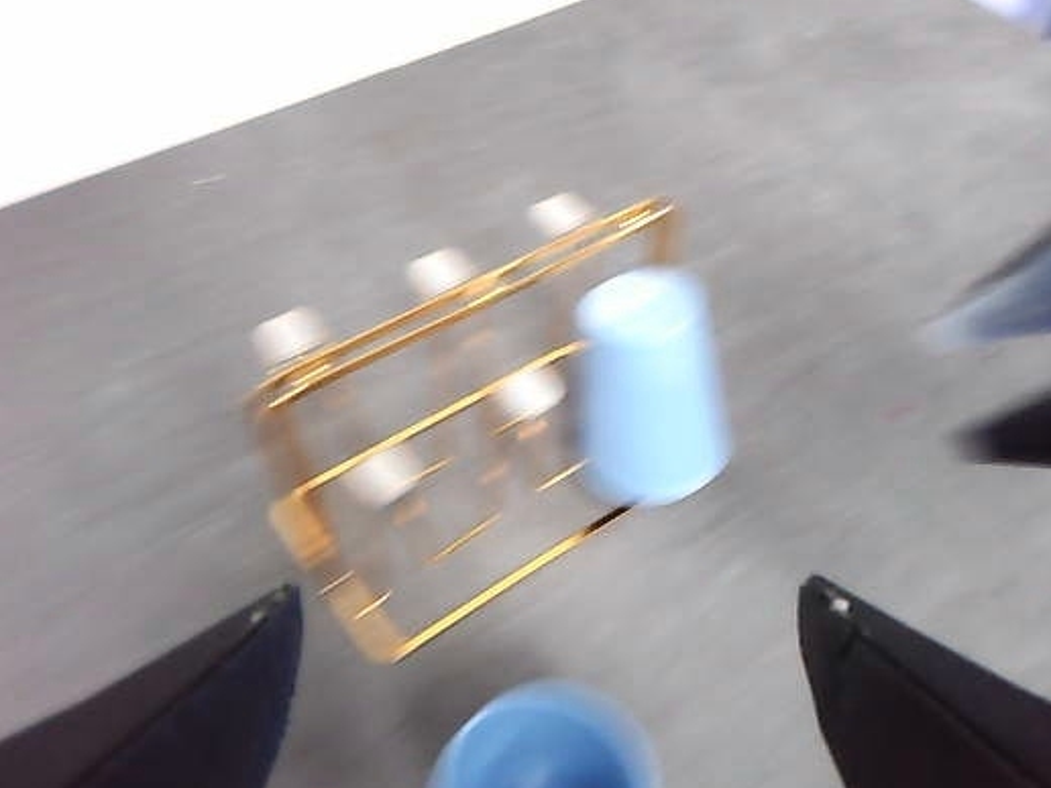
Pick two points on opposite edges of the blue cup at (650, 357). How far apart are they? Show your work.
Real size ≈ 13.1 cm
Edges: (646, 267), (658, 503)
Apparent size = √((658 - 646)² + (503 - 267)²) = 236 px
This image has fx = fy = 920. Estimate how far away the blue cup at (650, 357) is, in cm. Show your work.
Distance from the camera = focal length · real size / apparent size = 920 · 13.1 / 236 = 51.1 cm
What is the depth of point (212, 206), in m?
0.73
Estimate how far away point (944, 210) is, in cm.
73.8
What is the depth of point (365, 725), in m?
0.48
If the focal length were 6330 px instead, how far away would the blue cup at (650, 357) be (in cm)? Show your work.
Distance from the camera = focal length · real size / apparent size = 6330 · 13.1 / 236 = 351.4 cm
